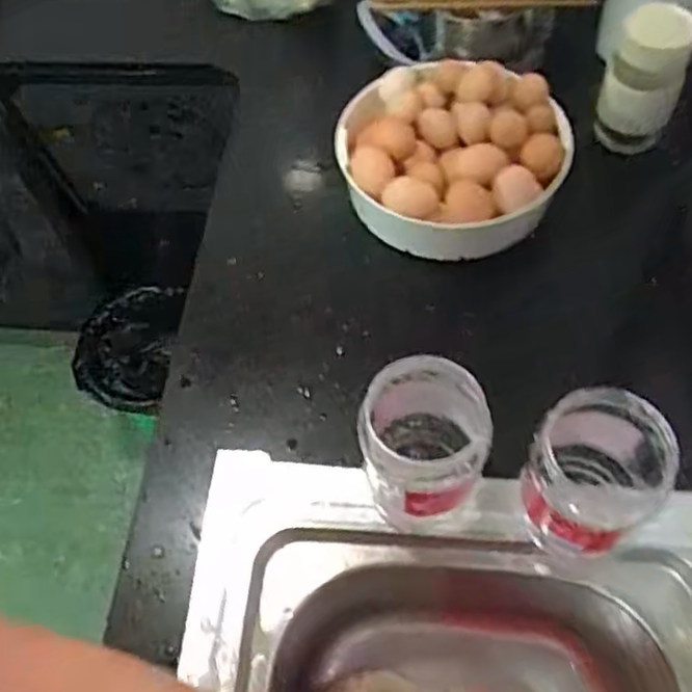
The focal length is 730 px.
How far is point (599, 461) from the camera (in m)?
0.48
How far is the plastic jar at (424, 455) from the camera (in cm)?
55.8
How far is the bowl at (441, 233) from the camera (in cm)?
70.4
